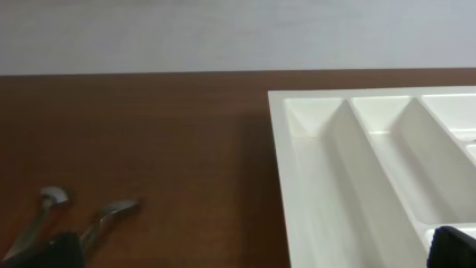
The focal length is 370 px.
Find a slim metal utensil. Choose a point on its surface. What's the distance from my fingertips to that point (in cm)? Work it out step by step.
Where the fingertips would meet: at (255, 248), depth ≈ 9.5 cm
Slim metal utensil: at (55, 197), depth ≈ 35.1 cm
Forward = object depth - fingertip depth = 35.1 - 9.5 = 25.6 cm
Right of the fingertips ≈ -19.4 cm
Down from the fingertips ≈ 4.2 cm
Distance = sqrt(forward^2 + right^2 + down^2) = sqrt(25.6^2 + (-19.4)^2 + 4.2^2) = 32.4 cm
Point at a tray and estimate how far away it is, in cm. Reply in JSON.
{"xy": [379, 178], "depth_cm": 31.9}
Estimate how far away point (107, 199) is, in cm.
35.4
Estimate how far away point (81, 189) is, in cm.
36.7
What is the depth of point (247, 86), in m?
0.569
